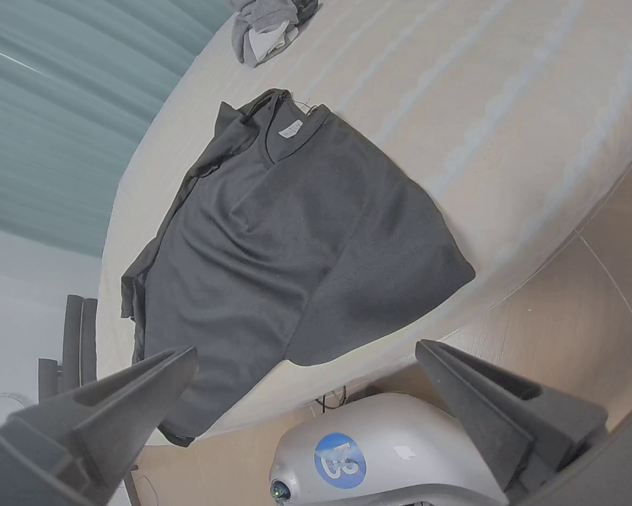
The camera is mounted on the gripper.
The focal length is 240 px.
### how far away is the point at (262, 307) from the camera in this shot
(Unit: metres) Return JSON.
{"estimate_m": 0.243}

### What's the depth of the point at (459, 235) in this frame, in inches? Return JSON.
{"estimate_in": 6.2}

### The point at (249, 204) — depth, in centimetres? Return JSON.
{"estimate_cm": 28.4}

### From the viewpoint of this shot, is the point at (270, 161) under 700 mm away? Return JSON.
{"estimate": true}

